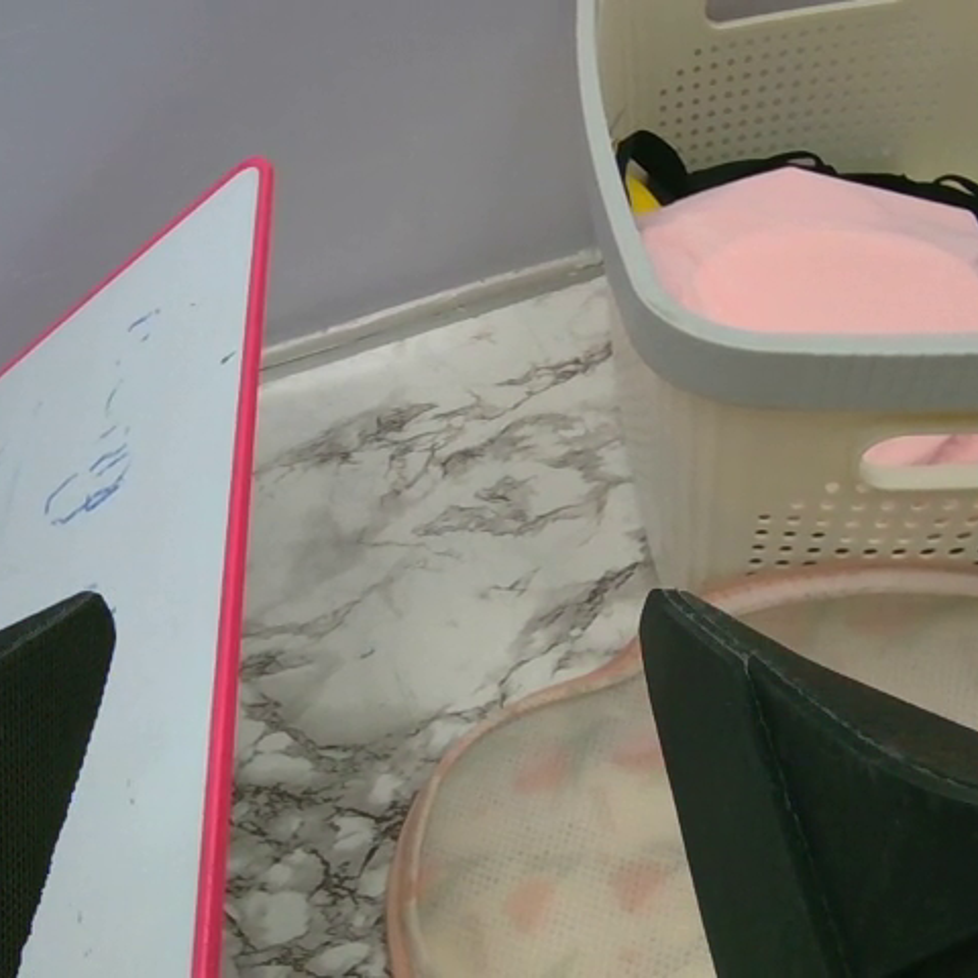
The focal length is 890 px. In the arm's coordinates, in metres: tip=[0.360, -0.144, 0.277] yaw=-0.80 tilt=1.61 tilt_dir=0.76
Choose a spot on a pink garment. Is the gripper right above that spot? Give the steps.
Pink garment: pixel (795, 253)
Going straight down, the gripper lands: below the image
Gap right in the image ≈ 0.156 m
Gap up in the image ≈ 0.246 m
Image right, in the arm's axes = (cos(yaw), sin(yaw)) = (cos(-0.80), sin(-0.80)) = (0.697, -0.717)
Image up, in the arm's axes = (-sin(yaw), cos(yaw)) = (0.717, 0.697)
Move = gap right * image right + gap up * image up = 0.156 * (0.697, -0.717) + 0.246 * (0.717, 0.697) = (0.285, 0.060) m
New position = tip + move = (0.360, -0.144) + (0.285, 0.060) = (0.645, -0.084) m
Distance to move = sqrt(0.285^2 + 0.060^2) = 0.291 m
Lined up (within 0.02 m)? 0.291 >= 0.02, so no
